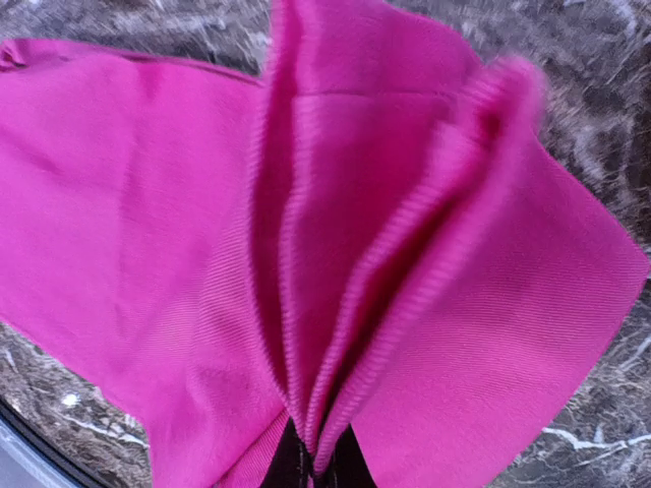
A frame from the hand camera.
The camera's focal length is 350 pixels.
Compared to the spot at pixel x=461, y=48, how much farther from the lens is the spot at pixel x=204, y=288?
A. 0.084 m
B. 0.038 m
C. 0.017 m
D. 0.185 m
B. 0.038 m
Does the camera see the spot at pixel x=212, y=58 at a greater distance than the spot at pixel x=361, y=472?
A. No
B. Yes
B. Yes
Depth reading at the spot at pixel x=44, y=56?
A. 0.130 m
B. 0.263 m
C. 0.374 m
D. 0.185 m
D. 0.185 m
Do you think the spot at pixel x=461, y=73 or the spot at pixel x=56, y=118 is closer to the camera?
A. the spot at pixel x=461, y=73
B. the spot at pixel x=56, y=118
A. the spot at pixel x=461, y=73
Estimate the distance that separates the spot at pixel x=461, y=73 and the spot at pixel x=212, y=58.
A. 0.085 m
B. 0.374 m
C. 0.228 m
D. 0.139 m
D. 0.139 m
